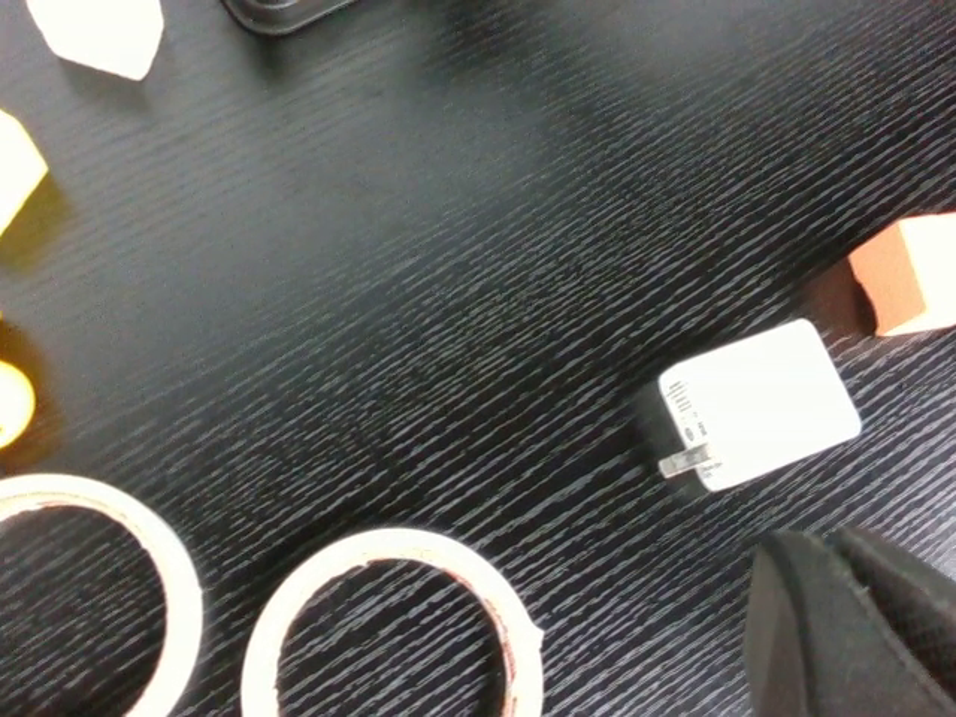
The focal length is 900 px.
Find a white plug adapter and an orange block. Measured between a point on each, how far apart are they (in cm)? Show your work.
White plug adapter: pixel (758, 404), depth ≈ 31.6 cm
Orange block: pixel (908, 274), depth ≈ 33.8 cm
Gap across the image ≈ 7.9 cm
Depth gap = 33.8 - 31.6 = 2.2 cm
Distance = √(gap across the image² + depth gap²) = √(7.9² + 2.2²) = 8.2 cm
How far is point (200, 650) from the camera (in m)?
0.297
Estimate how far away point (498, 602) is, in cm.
29.8
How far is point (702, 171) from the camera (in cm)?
37.3
